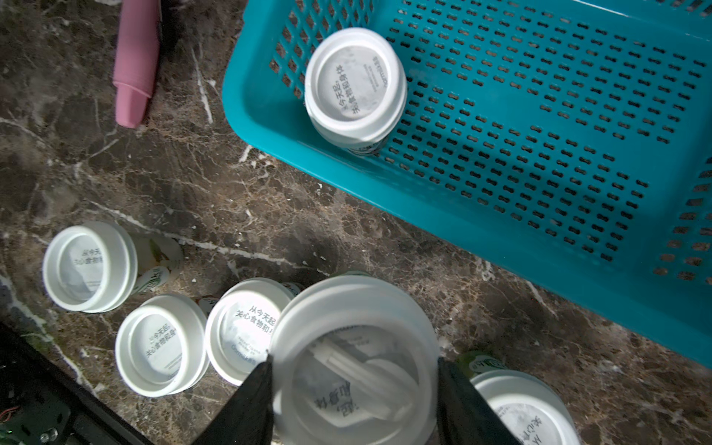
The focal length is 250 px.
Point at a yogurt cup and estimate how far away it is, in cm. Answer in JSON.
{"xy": [354, 79], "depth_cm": 17.6}
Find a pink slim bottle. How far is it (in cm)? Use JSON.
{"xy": [137, 48], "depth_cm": 25.8}
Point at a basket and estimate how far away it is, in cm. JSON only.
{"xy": [545, 158], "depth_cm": 22.0}
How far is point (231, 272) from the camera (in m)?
0.263
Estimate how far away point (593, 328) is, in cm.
20.9
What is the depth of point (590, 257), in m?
0.209
